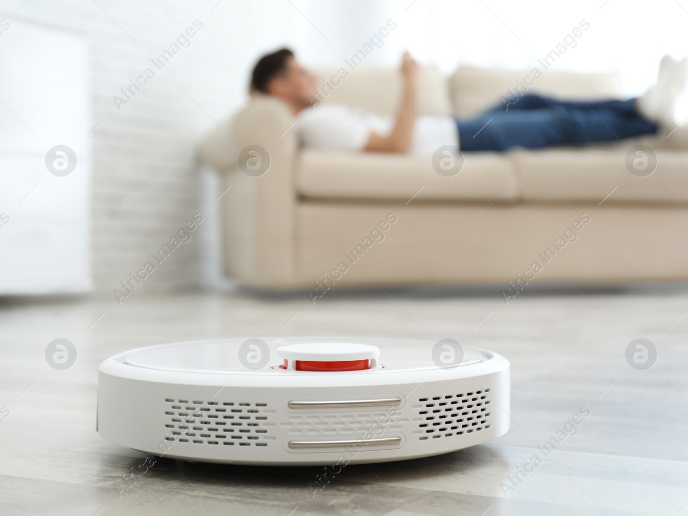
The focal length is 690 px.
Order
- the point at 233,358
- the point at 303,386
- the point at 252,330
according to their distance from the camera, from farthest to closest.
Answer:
the point at 252,330
the point at 233,358
the point at 303,386

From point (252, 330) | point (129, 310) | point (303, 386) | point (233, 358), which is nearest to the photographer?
point (303, 386)

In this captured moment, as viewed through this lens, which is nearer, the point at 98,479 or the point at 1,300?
the point at 98,479

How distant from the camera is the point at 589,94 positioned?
3210 mm

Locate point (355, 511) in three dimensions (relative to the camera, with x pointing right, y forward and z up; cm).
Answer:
(1, 46, -17)

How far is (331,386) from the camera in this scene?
494 mm

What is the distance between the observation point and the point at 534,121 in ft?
9.01

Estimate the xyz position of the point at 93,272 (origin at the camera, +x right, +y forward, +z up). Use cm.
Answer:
(-102, 280, -6)

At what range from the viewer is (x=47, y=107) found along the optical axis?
237cm

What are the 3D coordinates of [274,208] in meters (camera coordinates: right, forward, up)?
(-0.24, 2.34, 0.17)

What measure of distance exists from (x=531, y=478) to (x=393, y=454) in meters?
0.11

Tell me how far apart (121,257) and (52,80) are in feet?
2.67

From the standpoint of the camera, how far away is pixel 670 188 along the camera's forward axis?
2.47m

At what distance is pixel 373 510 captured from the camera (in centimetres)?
46

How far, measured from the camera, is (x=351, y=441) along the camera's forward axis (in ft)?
1.65

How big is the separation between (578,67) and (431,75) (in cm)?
93

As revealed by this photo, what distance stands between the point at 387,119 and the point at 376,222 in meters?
0.76

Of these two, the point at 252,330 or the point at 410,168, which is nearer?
the point at 252,330

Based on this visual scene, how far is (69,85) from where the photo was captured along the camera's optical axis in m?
2.43

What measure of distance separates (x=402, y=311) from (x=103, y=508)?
63.1 inches

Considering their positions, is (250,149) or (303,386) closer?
(303,386)

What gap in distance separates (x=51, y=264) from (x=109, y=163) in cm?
63

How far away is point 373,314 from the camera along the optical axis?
1.95 meters
